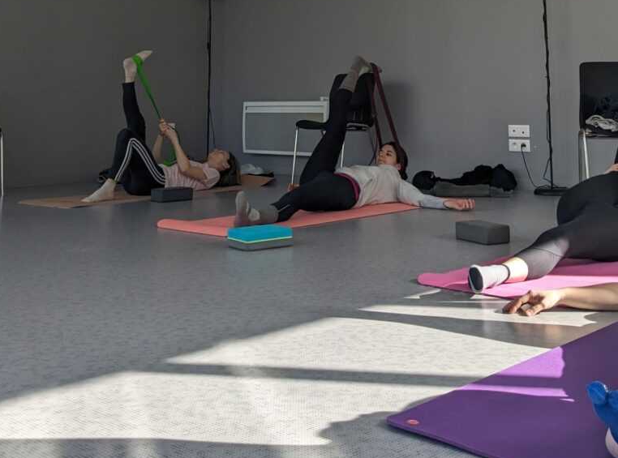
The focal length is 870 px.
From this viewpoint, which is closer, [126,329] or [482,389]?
[482,389]

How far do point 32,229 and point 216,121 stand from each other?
4.19 metres

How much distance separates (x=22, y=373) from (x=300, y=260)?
1.76 m

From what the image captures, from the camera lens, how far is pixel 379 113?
752 cm

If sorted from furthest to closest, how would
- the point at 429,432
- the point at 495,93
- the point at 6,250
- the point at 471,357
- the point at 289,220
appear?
the point at 495,93 → the point at 289,220 → the point at 6,250 → the point at 471,357 → the point at 429,432

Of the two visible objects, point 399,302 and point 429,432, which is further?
point 399,302

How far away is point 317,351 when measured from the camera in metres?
2.43

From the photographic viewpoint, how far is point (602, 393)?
148 cm

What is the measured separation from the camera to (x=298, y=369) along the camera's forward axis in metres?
2.27

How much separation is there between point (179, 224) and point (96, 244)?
59 cm

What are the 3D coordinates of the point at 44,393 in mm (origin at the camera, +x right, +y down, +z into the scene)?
(-628, 391, 2094)

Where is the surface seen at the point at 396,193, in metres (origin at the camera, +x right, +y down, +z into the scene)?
(0.56, -0.23, 5.55)

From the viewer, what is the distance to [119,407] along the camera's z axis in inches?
78.6

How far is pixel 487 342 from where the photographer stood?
248cm

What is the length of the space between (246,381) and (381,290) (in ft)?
3.80

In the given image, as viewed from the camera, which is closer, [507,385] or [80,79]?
[507,385]

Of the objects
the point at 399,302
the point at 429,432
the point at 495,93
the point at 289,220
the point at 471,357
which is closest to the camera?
the point at 429,432

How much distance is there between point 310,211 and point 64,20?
348cm

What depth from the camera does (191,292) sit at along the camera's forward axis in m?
3.23

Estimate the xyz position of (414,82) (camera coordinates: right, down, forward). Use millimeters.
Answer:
(897, -1253, 7365)

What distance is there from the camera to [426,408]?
192 centimetres

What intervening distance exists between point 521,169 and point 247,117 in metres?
2.91

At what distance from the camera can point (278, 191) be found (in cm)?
681
